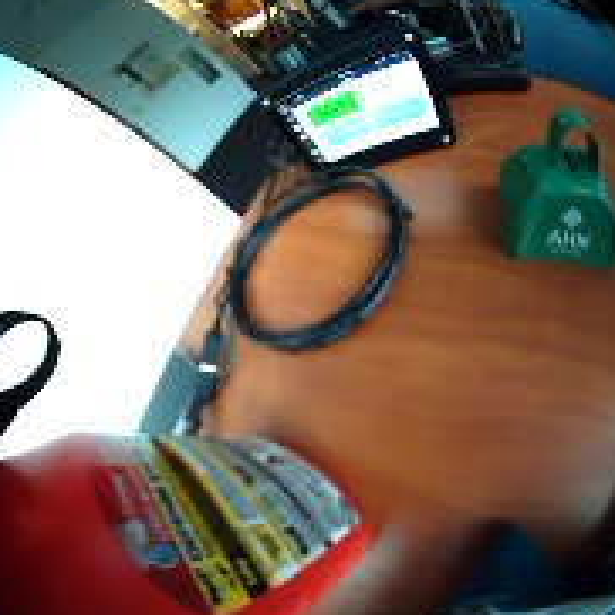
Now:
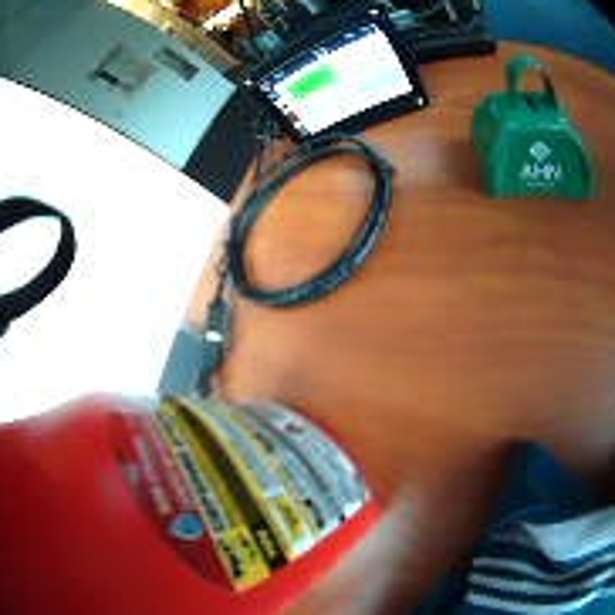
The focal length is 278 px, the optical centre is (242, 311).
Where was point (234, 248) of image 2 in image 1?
[237, 276]
